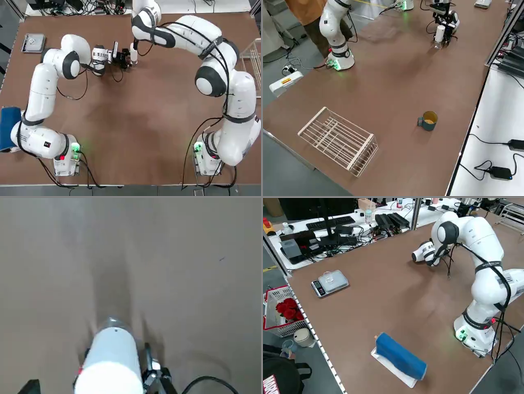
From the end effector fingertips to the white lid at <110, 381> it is one centimetre.
